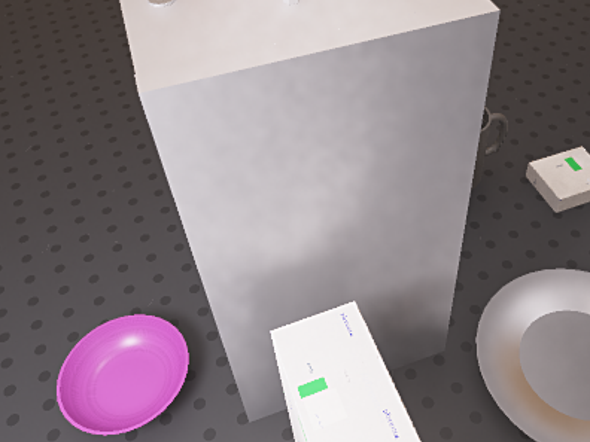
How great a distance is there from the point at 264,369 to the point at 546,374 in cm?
28.9

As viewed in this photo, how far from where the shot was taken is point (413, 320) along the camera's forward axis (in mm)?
595

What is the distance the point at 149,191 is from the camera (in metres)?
0.858

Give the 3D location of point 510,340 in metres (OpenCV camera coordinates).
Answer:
(0.228, 0.126, 0.655)

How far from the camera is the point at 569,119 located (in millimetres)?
877

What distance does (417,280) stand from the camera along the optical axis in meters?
0.545

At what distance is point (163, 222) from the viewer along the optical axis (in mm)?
819

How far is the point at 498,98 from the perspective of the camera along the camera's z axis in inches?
36.23

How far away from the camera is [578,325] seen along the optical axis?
0.661 m

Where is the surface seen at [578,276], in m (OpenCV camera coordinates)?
(0.320, 0.063, 0.686)

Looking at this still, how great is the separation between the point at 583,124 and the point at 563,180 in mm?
156

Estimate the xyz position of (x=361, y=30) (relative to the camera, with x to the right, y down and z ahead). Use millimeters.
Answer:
(38, -110, 351)

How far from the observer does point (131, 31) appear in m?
0.368

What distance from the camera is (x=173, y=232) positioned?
0.806m
